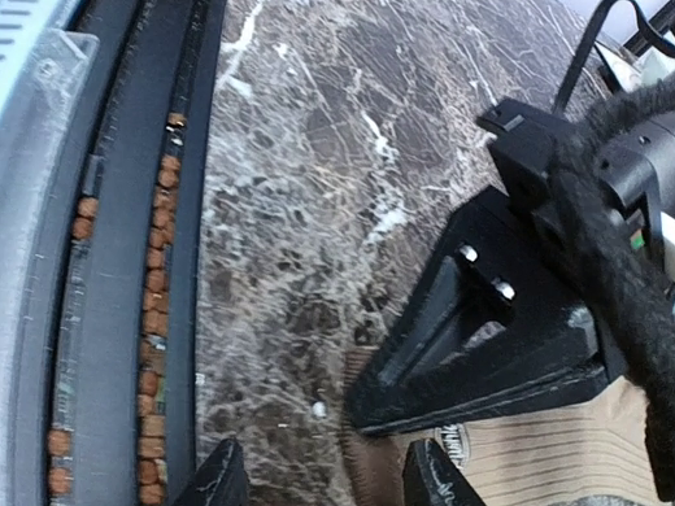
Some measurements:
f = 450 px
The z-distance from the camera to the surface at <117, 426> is 11.8 cm.
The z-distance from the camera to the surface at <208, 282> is 15.1 cm.
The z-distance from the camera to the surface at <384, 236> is 19.2 cm.
